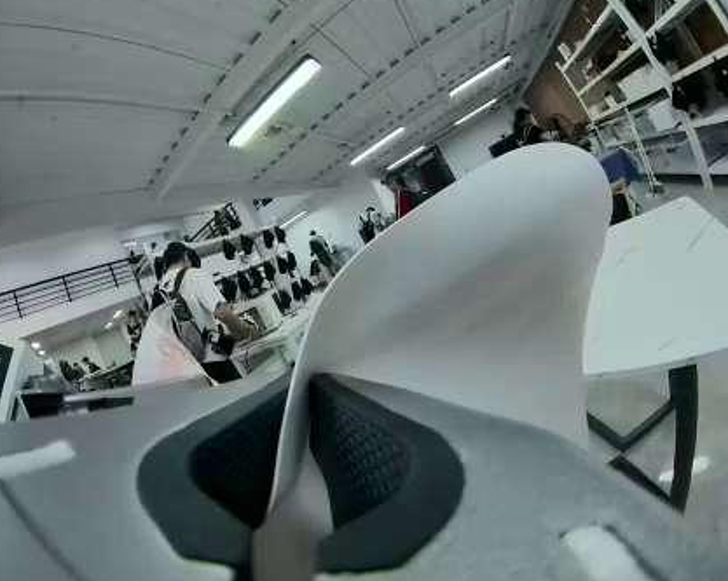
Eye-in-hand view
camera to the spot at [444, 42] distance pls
2.33 meters
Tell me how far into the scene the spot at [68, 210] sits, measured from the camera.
1.69 meters
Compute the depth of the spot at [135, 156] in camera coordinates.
1.76 meters
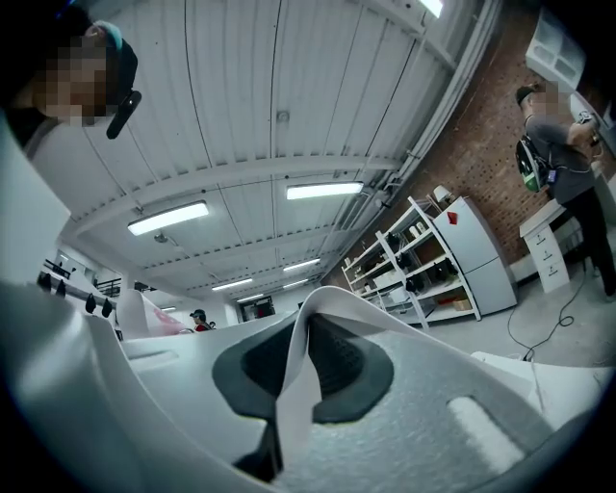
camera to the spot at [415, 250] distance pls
2.48 meters
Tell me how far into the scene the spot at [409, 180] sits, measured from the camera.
2.29 meters
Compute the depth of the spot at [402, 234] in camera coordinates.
2.63 meters
